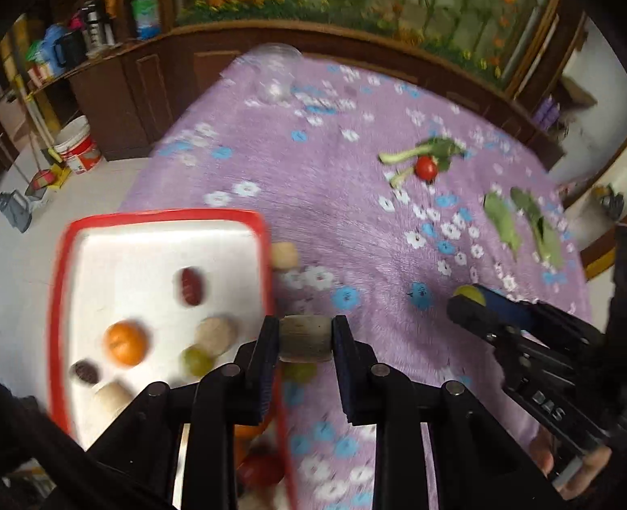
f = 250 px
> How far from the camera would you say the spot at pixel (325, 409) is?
18 cm
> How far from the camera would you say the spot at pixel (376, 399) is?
7 cm
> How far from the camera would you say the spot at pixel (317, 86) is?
39 cm
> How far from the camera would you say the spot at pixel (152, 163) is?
26 cm
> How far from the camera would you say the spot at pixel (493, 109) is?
98 cm
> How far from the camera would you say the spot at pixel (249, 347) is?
9 cm
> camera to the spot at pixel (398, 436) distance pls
5 cm
